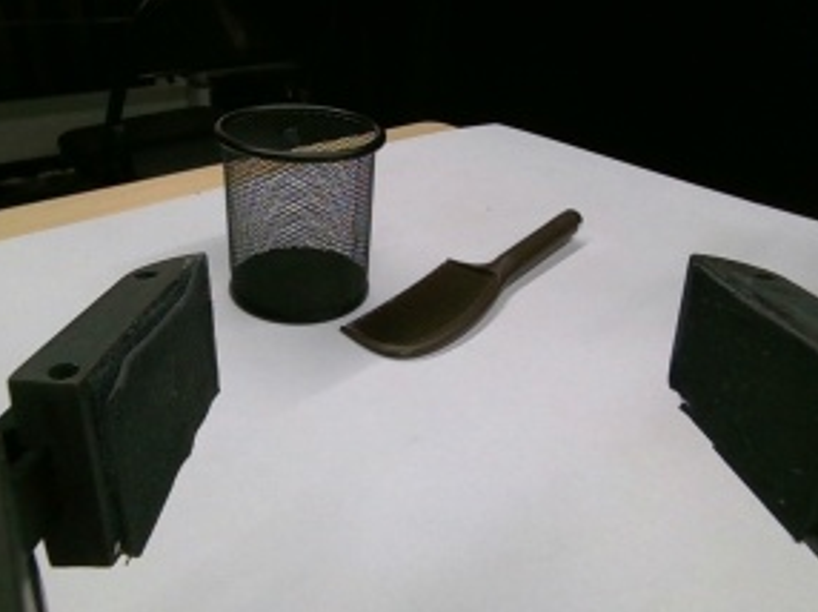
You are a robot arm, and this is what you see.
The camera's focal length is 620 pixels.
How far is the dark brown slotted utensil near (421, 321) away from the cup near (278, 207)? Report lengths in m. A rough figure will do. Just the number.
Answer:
0.10
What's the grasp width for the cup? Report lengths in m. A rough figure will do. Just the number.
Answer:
0.08
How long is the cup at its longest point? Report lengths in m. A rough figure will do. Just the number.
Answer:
0.13
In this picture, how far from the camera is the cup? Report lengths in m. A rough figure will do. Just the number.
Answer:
0.31
